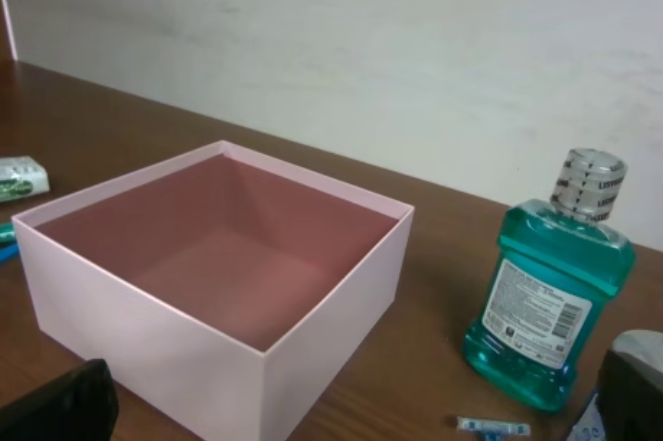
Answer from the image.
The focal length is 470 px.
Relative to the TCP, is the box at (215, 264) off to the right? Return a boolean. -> False
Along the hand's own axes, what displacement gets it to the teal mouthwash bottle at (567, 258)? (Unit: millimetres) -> Move the gripper 128 mm to the right, 63 mm down and 160 mm forward.
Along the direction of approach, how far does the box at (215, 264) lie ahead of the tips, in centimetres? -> Roughly 29.0 cm.
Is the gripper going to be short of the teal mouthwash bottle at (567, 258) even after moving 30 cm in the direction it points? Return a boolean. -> False
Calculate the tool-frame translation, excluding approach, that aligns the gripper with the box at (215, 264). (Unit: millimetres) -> The sideways and vertical offset from the gripper's axis to the box at (215, 264) is 114 mm to the left and 144 mm down.
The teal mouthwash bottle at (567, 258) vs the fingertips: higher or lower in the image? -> The teal mouthwash bottle at (567, 258) is higher in the image.
